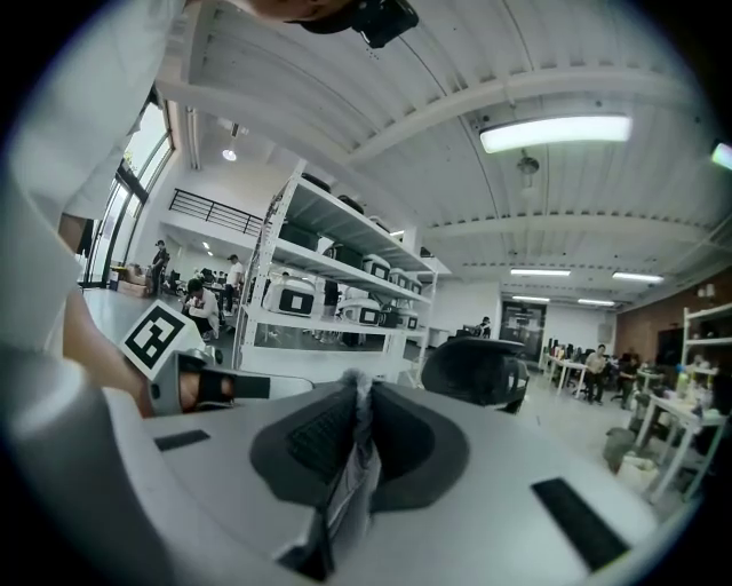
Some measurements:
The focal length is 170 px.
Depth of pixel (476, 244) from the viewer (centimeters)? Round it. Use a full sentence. The camera sees pixel (476, 244) at a depth of 315 centimeters.
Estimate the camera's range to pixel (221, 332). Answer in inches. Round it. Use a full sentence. Pixel (221, 332) sits 90 inches from the camera.
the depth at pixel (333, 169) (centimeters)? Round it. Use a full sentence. From the lens, pixel (333, 169) is about 175 centimeters away.
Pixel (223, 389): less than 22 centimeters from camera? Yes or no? yes
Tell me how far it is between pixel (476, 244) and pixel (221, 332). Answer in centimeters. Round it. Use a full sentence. The distance separating pixel (476, 244) and pixel (221, 332) is roughly 499 centimeters.
